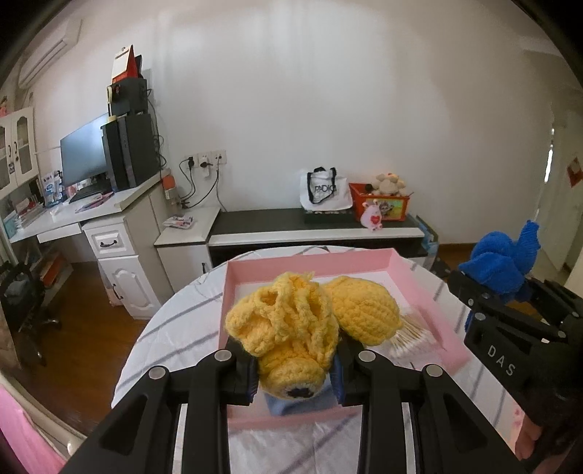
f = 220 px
proximity winner the yellow crocheted toy at (291,328) vs the white bag at (320,189) ... yellow crocheted toy
the white striped cloth at (164,335) camera range (mm) ... 346
straight-line distance the pink tray at (416,289) to the red toy box at (382,204) (mm) ... 999
depth separation the point at (192,327) to the red toy box at (382,204) (mm) ... 893
farther object (the pink tray at (416,289) | the low cabinet at (317,229)) ... low cabinet
direct distance the yellow crocheted toy at (291,328)–the point at (399,347) (mm) ... 299
camera proximity the point at (179,266) vs the point at (429,265) ... point at (179,266)
